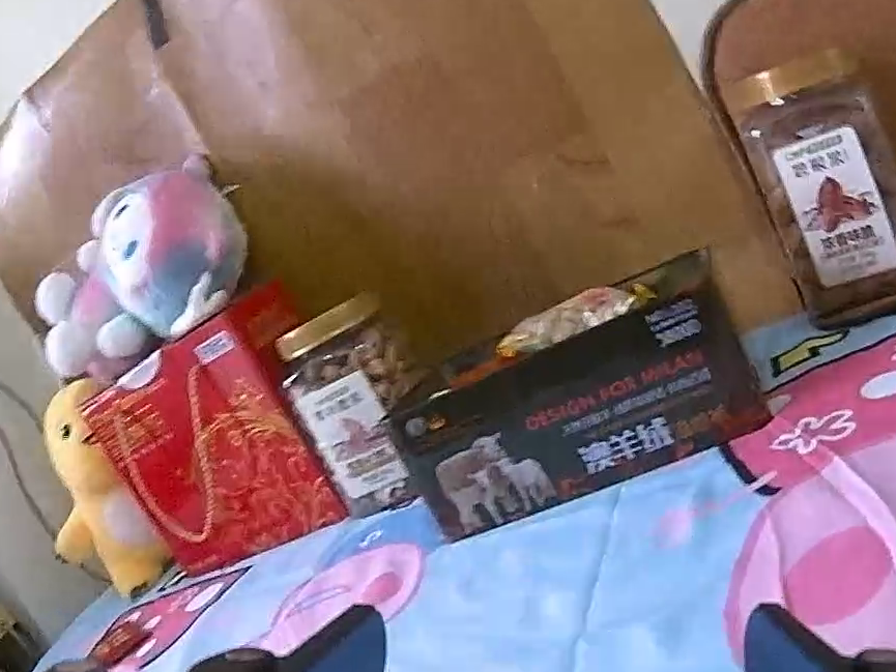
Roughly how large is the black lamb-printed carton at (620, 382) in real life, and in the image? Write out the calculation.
Physical size ≈ 19.2 cm
Edge pixels: (410, 470), (737, 334)
Size in pixels = √((737 - 410)² + (470 - 334)²) = 354 px
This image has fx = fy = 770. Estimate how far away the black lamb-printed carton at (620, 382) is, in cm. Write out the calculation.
Distance from the camera = focal length × physical size / size in pixels = 770 × 19.2 / 354 = 41.8 cm
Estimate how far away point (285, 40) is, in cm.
55.9
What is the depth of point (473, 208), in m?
0.604
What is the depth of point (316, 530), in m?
0.602
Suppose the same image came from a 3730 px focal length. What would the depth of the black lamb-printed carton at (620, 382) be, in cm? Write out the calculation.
Distance from the camera = focal length × physical size / size in pixels = 3730 × 19.2 / 354 = 202.3 cm
